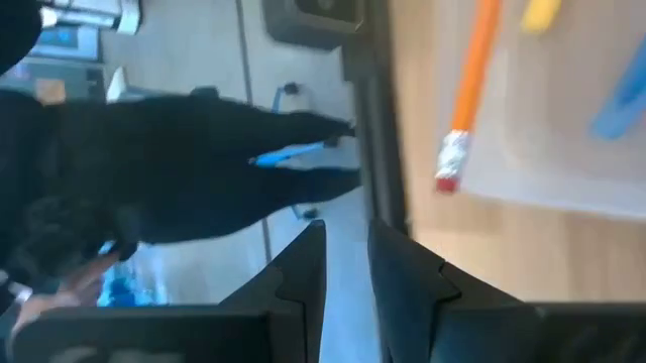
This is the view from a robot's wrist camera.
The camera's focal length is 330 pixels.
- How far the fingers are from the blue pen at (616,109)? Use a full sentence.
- The blue pen at (616,109) sits 9.5 cm from the gripper's fingertips.
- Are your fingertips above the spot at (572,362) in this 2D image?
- Yes.
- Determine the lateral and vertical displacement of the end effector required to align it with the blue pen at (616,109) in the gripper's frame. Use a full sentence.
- The alignment correction needed for the blue pen at (616,109) in the gripper's frame is 8.6 cm right and 4.1 cm up.
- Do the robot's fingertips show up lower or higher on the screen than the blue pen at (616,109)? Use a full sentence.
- In the picture, the robot's fingertips appear lower than the blue pen at (616,109).
